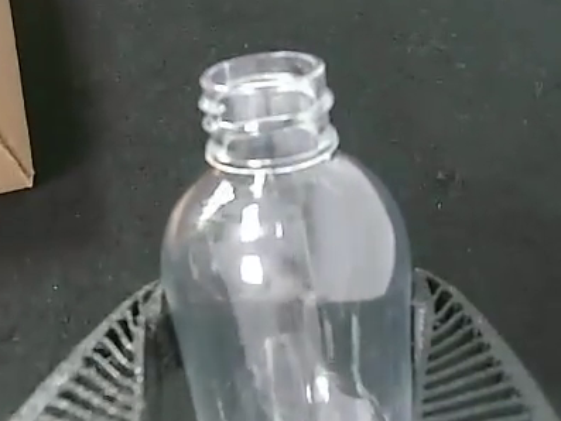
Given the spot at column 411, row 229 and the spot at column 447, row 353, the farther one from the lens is the spot at column 411, row 229.
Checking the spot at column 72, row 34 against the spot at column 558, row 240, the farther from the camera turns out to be the spot at column 72, row 34.
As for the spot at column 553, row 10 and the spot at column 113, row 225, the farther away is the spot at column 553, row 10.
